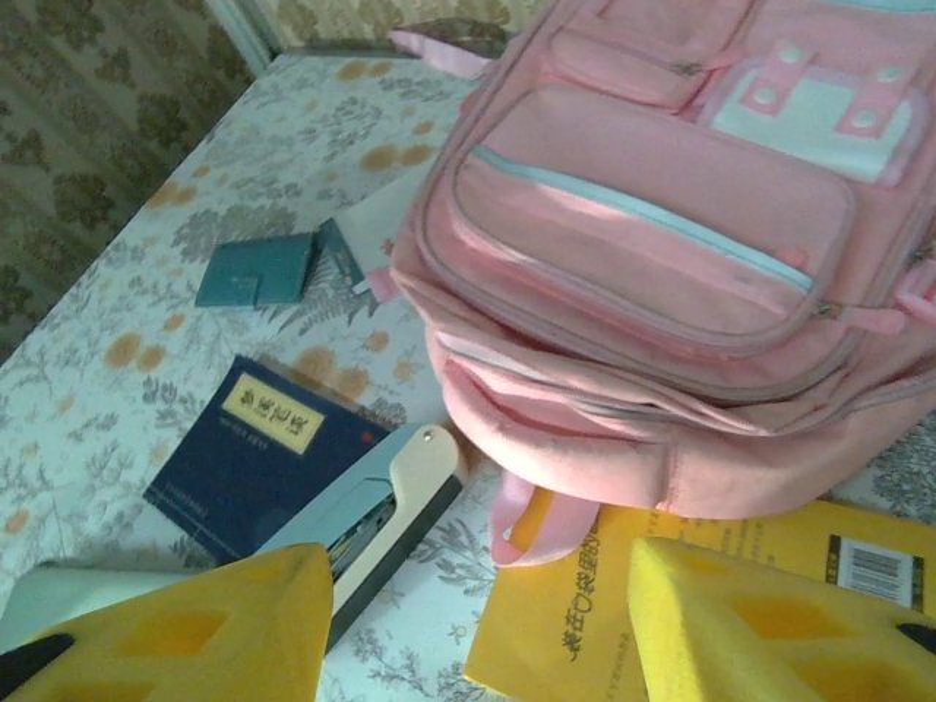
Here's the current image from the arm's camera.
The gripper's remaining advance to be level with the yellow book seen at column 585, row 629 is 5.2 inches.
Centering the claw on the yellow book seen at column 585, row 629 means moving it 2.3 inches right and 7.0 inches down.
